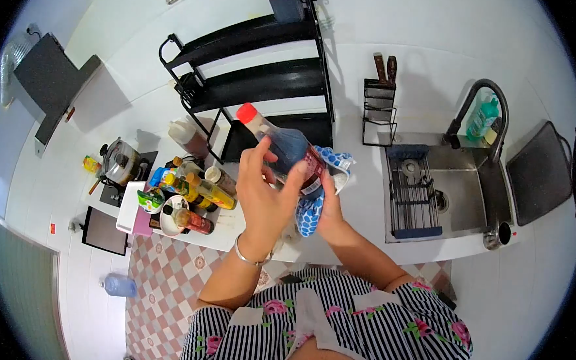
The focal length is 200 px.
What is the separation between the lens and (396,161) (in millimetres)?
742

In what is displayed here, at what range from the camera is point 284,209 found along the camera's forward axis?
0.256m

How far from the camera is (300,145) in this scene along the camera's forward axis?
318mm

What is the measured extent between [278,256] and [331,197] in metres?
0.390

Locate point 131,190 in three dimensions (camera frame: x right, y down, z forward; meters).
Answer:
(-0.802, 0.063, 0.799)

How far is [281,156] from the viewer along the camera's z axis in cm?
31.3

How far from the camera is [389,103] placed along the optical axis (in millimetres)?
659

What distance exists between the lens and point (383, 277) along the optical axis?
35.2 cm

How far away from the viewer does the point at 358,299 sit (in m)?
0.267

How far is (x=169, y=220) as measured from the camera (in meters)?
0.727

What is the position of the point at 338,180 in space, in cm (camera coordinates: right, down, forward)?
(9.3, 0.1, 36.2)

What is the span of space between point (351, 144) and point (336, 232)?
0.503 m

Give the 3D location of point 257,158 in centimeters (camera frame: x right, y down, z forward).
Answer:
(-4.0, -2.9, 26.4)

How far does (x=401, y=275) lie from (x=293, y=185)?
33.0 centimetres

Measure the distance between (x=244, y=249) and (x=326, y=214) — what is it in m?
0.171

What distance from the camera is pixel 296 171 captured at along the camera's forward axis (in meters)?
0.254
